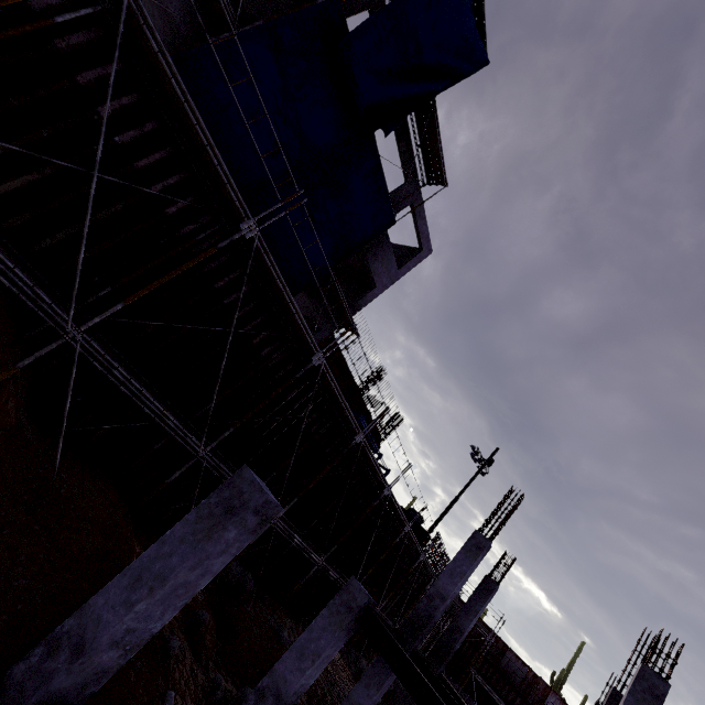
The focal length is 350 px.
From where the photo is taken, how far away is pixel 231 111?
1088 centimetres

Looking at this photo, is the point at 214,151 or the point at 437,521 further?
the point at 437,521

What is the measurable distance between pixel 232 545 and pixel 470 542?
10514mm

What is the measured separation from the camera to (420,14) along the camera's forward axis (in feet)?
43.9

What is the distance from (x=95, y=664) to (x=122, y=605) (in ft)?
2.04

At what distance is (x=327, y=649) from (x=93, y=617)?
17.0 feet

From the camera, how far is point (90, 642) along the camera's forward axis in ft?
12.9

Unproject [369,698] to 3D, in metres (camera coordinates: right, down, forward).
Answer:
(0.50, 10.14, 10.31)

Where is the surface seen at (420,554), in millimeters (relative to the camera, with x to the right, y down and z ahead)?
(4174, 12454, 21719)

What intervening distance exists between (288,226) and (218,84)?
14.9 ft

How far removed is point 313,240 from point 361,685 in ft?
49.4

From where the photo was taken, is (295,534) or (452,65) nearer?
(295,534)

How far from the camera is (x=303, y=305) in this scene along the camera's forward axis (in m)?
19.8

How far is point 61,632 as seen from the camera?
411 centimetres

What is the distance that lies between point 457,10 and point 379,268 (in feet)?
35.9

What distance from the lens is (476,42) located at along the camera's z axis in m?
15.6

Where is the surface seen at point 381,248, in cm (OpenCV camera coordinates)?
(157, -560, 1895)

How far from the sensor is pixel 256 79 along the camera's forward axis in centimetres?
1099

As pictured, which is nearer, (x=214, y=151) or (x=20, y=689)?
(x=20, y=689)

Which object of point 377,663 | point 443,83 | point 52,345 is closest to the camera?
point 52,345

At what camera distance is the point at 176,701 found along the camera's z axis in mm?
6730

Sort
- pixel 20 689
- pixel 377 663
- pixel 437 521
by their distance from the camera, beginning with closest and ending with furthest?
pixel 20 689, pixel 377 663, pixel 437 521

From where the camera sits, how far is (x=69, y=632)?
4.08 m
